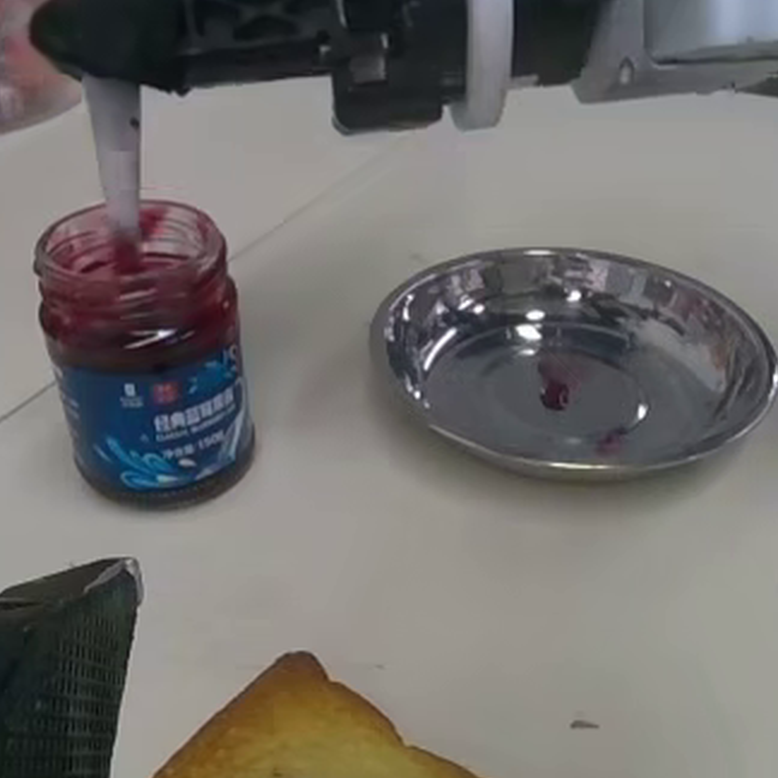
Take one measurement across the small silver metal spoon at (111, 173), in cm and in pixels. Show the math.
True span ≈ 4.0 cm
Endpoints: (111, 82), (111, 229)
Span in pixels = 229 - 82 = 147 px
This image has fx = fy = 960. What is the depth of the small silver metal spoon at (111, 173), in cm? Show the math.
Distance = focal length · true span / span in pixels = 960 · 4.0 / 147 = 26.1 cm
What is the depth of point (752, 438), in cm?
33.2
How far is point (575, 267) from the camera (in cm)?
37.8
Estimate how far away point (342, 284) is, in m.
0.417
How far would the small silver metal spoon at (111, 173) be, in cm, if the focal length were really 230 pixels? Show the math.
Distance = focal length · true span / span in pixels = 230 · 4.0 / 147 = 6.3 cm
